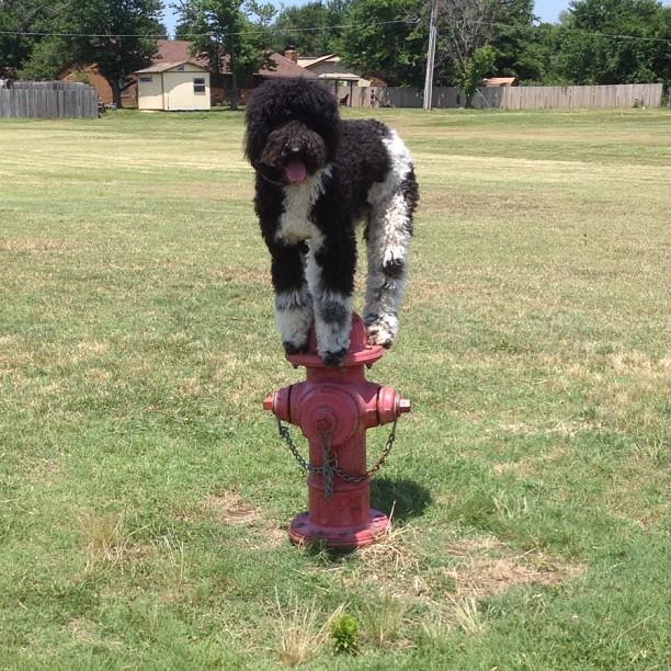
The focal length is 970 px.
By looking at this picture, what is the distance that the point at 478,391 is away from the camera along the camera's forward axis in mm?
6320

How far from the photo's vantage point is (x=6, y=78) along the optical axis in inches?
3046

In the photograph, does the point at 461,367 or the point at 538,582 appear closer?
the point at 538,582

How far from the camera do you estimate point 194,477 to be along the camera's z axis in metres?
4.89

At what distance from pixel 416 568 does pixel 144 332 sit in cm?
430

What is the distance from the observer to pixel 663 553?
158 inches

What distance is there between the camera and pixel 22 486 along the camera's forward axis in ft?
15.6

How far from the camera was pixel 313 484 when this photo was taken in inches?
163

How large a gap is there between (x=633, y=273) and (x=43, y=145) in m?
27.9

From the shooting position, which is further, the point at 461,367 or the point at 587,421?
the point at 461,367

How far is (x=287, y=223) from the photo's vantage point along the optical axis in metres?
3.74

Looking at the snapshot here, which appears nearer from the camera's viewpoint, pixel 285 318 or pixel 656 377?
pixel 285 318

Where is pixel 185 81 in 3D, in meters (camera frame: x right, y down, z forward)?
(-10.92, -18.52, 71.00)

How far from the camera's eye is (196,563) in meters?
3.94

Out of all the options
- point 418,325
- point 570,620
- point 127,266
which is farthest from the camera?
point 127,266

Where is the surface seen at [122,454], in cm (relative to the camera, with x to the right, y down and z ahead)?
(-114, 64, 521)

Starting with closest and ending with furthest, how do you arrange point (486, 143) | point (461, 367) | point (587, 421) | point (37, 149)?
1. point (587, 421)
2. point (461, 367)
3. point (37, 149)
4. point (486, 143)

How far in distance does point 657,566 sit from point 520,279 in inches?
259

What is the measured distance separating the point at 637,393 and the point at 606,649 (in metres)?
3.13

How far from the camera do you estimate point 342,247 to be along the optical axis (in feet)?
12.4

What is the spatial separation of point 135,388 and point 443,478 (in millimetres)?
2361

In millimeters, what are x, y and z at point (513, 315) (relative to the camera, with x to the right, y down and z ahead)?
(1552, -177, 8477)

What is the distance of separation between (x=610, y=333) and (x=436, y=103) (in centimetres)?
7150
